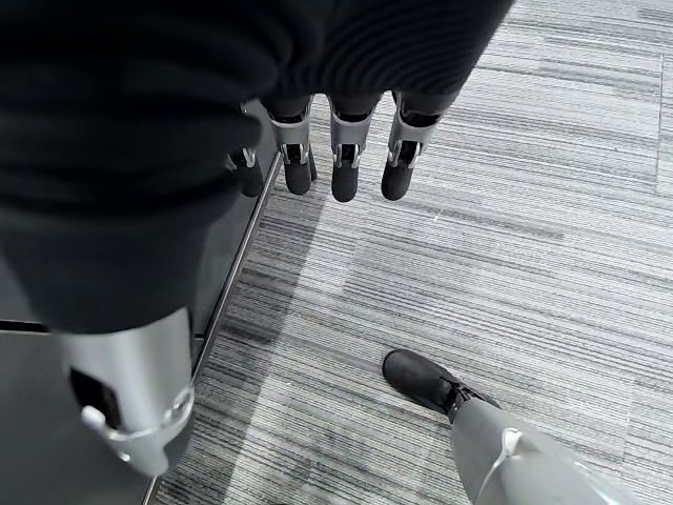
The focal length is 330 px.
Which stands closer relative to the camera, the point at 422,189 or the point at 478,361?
the point at 478,361

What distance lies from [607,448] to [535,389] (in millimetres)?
117

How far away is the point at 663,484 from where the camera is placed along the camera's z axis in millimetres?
451

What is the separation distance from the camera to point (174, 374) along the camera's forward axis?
0.257ft

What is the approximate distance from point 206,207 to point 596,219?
68.4cm

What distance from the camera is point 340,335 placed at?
562 mm

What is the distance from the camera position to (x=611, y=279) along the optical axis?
52.4cm

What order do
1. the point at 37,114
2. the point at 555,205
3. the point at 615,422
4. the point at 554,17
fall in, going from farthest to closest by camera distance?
the point at 554,17
the point at 555,205
the point at 615,422
the point at 37,114

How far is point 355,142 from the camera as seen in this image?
15.3 cm

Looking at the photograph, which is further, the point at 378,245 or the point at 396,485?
the point at 378,245

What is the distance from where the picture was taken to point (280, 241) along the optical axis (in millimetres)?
624

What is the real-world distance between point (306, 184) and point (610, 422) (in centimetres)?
58.3

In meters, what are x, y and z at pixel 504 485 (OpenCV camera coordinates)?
(0.143, 0.167, 0.260)

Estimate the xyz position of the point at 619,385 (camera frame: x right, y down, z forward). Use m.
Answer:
(0.439, 0.171, 0.488)

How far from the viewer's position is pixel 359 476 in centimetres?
50.6

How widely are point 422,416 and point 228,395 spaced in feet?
1.030

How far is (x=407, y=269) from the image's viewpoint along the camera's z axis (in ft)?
1.881

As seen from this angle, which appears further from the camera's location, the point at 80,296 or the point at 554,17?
the point at 554,17

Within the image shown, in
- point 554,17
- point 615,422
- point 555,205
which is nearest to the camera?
point 615,422

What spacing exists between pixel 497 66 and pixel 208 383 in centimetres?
79.5

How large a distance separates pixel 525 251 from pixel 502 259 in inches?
1.52

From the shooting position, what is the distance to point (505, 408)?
502mm

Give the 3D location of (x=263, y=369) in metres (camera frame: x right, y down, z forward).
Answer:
(-0.095, 0.171, 0.566)
